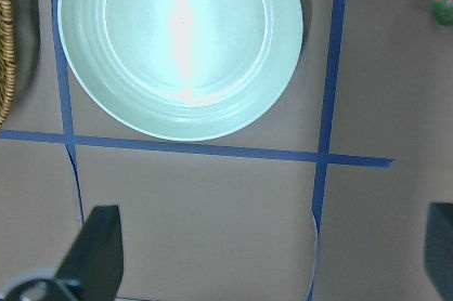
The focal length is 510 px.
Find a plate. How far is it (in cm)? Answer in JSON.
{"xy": [180, 10], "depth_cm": 41.7}
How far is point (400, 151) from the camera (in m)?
0.448
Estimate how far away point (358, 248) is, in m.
0.491
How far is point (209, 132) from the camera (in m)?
0.435
